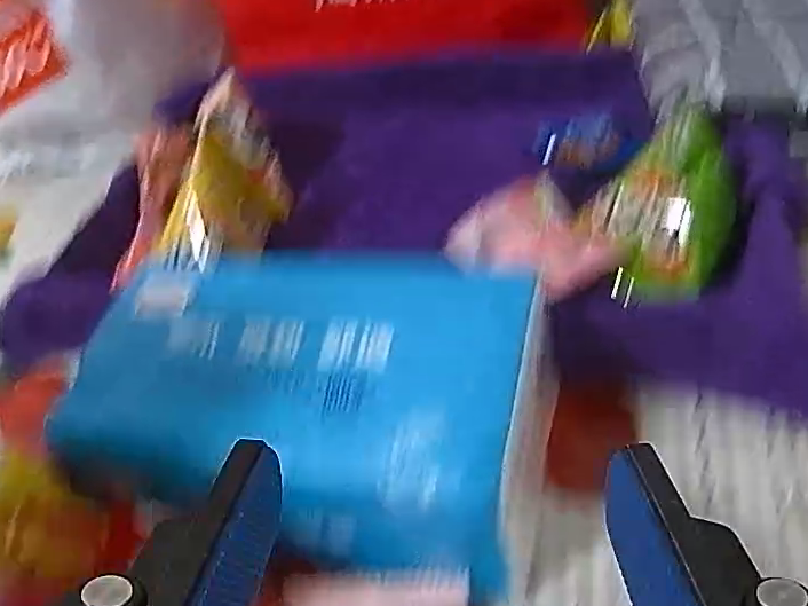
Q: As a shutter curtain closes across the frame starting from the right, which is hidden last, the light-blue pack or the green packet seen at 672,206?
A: the light-blue pack
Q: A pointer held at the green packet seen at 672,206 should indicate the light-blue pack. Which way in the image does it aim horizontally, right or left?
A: left
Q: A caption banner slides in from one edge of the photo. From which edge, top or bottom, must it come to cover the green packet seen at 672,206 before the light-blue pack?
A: top
